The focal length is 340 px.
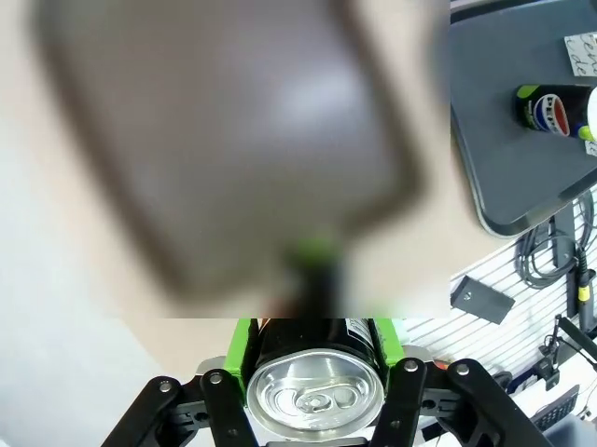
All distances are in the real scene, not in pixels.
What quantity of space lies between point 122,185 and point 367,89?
25.5 centimetres

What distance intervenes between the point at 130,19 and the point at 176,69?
0.252 feet

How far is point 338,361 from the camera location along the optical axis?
116mm

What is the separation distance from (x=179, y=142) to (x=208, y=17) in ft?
0.399

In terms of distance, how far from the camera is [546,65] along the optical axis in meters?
0.286

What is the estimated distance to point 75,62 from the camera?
0.852ft

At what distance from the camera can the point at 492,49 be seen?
28.1cm

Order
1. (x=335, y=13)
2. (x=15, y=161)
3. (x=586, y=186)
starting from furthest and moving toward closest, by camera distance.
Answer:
(x=586, y=186) > (x=15, y=161) > (x=335, y=13)

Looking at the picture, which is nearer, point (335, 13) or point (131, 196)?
point (335, 13)

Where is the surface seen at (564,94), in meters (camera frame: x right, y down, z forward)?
(0.244, -0.122, 0.223)

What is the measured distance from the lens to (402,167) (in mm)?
320

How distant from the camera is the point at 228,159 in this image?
308 millimetres

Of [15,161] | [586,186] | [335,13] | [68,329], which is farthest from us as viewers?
[68,329]

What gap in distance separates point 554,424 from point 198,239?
1.093 metres

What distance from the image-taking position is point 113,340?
43.2 centimetres

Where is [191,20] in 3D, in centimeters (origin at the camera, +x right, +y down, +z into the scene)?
(-9.8, -19.0, 25.9)

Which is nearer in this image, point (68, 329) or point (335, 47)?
point (335, 47)

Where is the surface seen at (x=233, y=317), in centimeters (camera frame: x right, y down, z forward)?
(-7.4, 10.2, 37.2)

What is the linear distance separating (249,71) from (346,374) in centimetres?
26.3

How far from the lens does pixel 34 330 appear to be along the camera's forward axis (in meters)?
0.408

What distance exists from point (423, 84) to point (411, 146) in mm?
64

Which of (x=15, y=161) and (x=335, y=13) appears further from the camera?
(x=15, y=161)

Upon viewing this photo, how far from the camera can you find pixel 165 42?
264 mm
